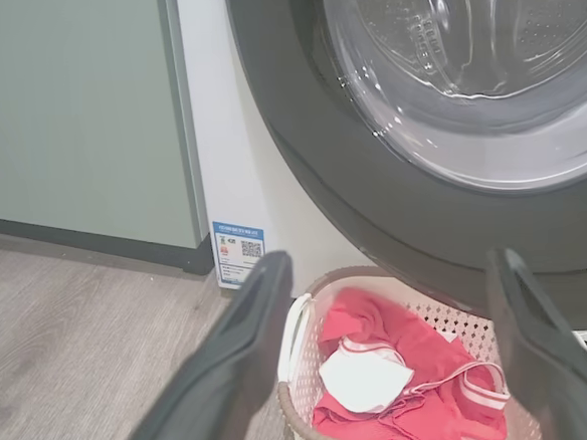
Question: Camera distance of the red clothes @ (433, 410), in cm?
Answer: 51.6cm or so.

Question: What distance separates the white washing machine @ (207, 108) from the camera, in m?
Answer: Close to 0.582m.

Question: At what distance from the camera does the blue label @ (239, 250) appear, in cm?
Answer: Looks like 70.1cm.

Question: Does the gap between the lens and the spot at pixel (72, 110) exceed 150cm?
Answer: no

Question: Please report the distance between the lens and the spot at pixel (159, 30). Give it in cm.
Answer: Depth: 56.1cm.

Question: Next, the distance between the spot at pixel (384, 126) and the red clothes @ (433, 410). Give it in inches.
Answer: Around 12.4in, point to point.

